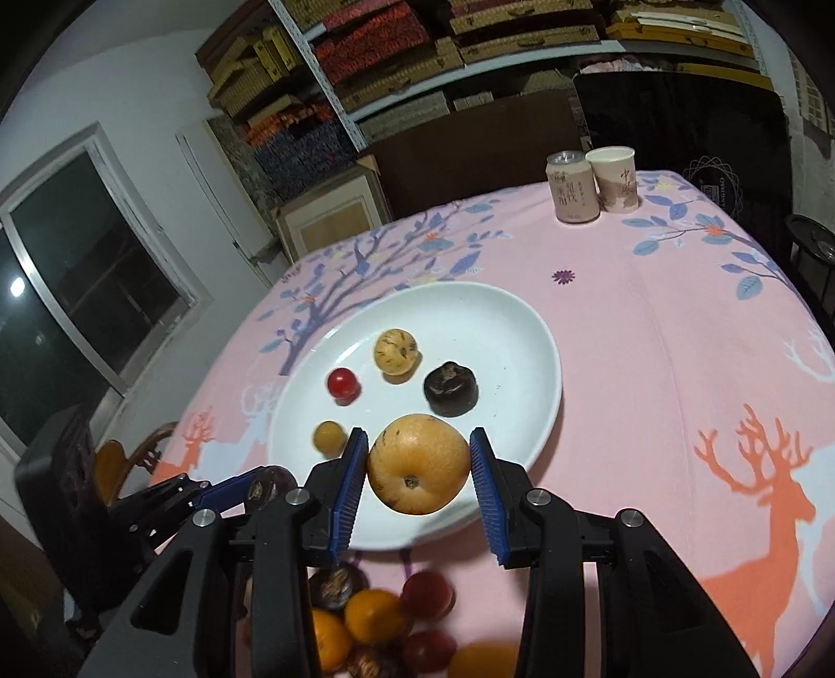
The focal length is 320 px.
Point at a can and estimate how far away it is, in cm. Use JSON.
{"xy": [569, 172], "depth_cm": 32.3}
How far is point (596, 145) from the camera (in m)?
0.809
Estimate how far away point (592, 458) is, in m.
0.180
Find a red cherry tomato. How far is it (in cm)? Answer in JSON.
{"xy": [343, 385], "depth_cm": 28.6}
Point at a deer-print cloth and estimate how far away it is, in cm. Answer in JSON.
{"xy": [677, 323], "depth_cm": 20.8}
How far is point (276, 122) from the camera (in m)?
1.191
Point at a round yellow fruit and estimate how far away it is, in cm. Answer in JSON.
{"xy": [418, 460], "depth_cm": 11.0}
